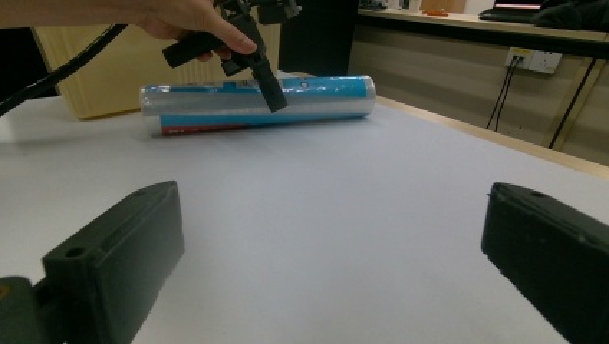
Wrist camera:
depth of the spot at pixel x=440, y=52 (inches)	56.5
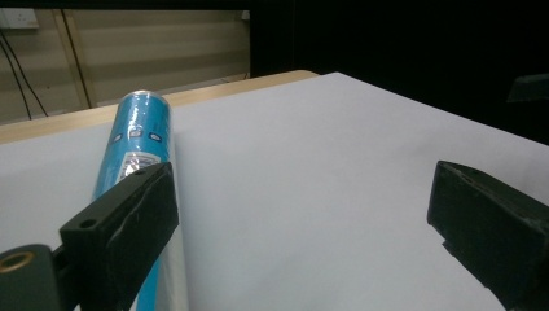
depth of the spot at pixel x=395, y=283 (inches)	8.1
